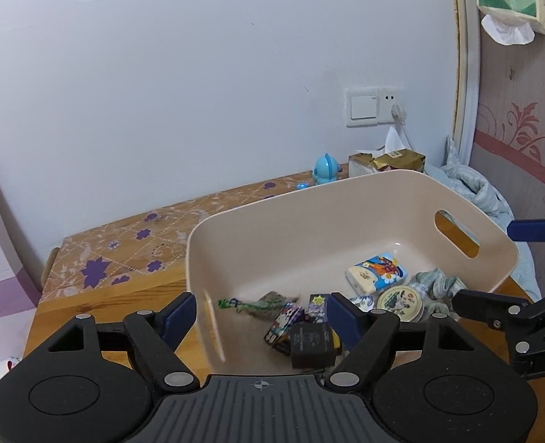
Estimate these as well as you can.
What distance separates the green cloth located at 438,285 from the camera?
1. 0.622m 2. 0.283m 3. 0.922m 4. 0.419m
-> 2. 0.283m
Give the depth of the green wrapper located at 258,304 relative to the camera.
1. 0.079m 2. 0.281m 3. 0.149m 4. 0.532m
-> 2. 0.281m
Work out whether the cartoon tissue pack located at 376,271 or the round tin located at 400,300 is the more distant one.
1. the cartoon tissue pack 2. the round tin
-> 1. the cartoon tissue pack
Has the gold tissue box located at 387,160 got more than 0.71m of space between it and the camera?
1. Yes 2. No
-> 2. No
From where this photo was taken, how far away is the beige plastic bin located at 300,209?
1. 0.322m 2. 0.172m
-> 1. 0.322m
depth from camera for the Hello Kitty box located at 282,324
1. 0.165m 2. 0.265m 3. 0.682m 4. 0.425m
-> 2. 0.265m
